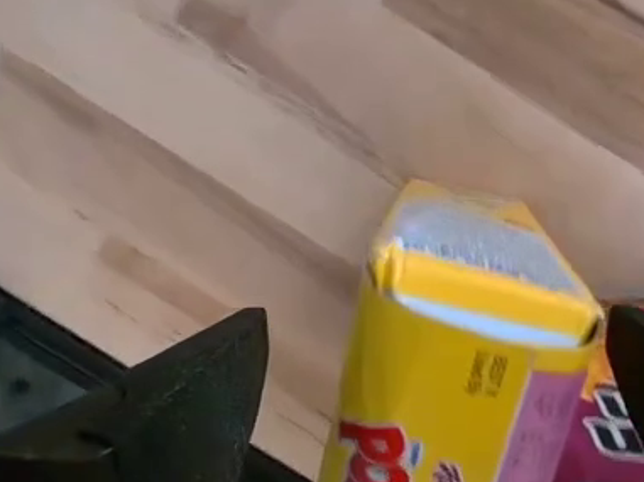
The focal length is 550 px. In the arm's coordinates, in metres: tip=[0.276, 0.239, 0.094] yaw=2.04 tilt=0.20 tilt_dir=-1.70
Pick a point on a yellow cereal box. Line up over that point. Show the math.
Yellow cereal box: at (477, 318)
Spot straight below the gripper: (445, 328)
Error right in the picture ≈ 0.007 m
Error up in the picture ≈ 0.011 m
Picture right, in the arm's axes = (cos(yaw), sin(yaw)) = (cos(2.04), sin(2.04)) = (-0.452, 0.892)
Picture up, in the arm's axes = (-sin(yaw), cos(yaw)) = (-0.892, -0.452)
Move = error right · picture right + error up · picture up = 0.007 · (-0.452, 0.892) + 0.011 · (-0.892, -0.452) = (-0.013, 0.001) m
Goal = tip + move = (0.276, 0.239) + (-0.013, 0.001) = (0.263, 0.240) m
Distance to move = √((-0.013)² + 0.001²) = 0.013 m
Lined up before the move (within 0.02 m)? 0.013 < 0.02, so yes
